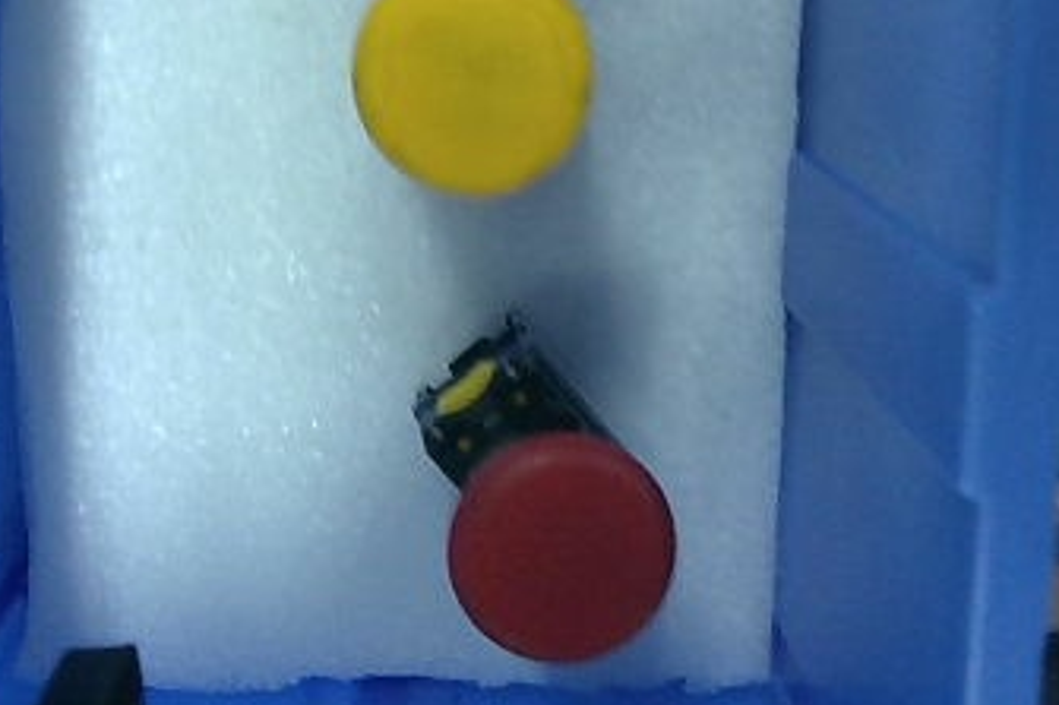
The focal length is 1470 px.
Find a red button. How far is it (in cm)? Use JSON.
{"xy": [561, 551], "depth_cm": 24.0}
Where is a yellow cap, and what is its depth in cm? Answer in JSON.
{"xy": [475, 52], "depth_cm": 22.9}
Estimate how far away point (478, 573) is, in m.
0.240
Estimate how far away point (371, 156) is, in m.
0.308
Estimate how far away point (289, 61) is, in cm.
30.5
